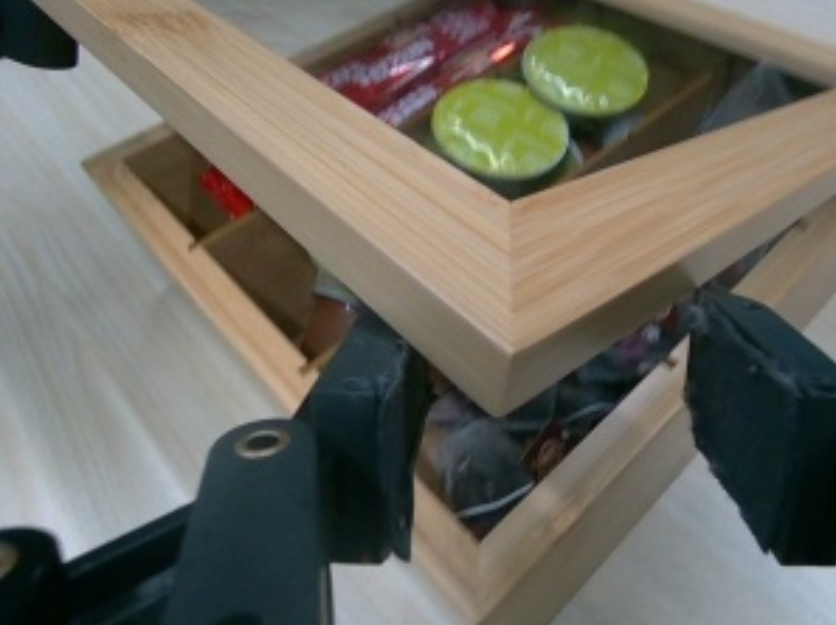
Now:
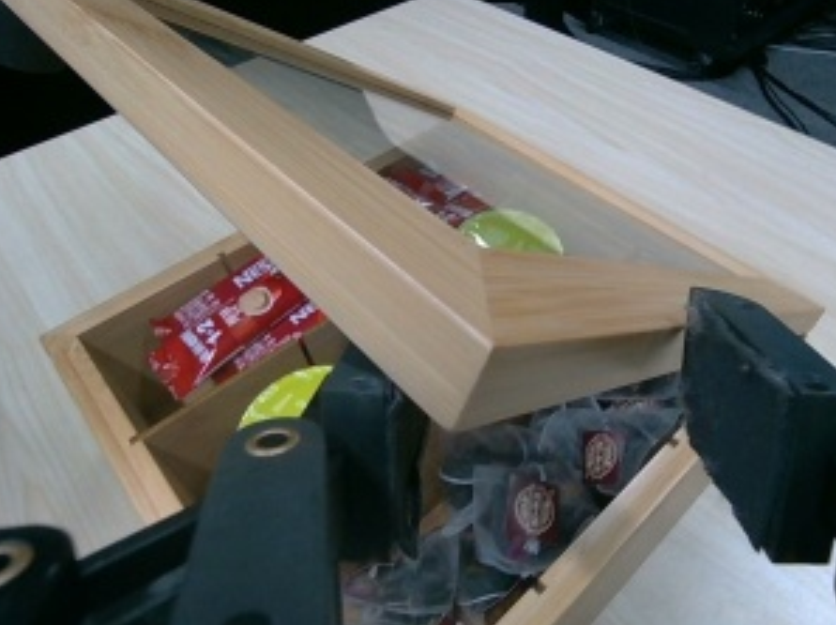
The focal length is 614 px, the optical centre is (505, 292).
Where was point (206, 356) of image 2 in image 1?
hidden
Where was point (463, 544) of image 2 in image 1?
hidden
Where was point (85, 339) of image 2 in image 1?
[130, 162]
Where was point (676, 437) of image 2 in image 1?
[806, 221]
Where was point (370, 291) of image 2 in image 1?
moved
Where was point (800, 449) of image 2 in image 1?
on the gripper
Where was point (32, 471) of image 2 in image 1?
[79, 329]
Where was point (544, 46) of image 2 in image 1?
out of view
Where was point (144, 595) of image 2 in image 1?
on the gripper
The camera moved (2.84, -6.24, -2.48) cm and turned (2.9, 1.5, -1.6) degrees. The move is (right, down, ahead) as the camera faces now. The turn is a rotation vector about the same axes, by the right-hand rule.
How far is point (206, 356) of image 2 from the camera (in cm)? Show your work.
In image 1: hidden, so can't triangulate
Depth ≈ 25.4 cm
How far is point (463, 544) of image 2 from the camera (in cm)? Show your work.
In image 1: hidden, so can't triangulate
Depth ≈ 23.2 cm
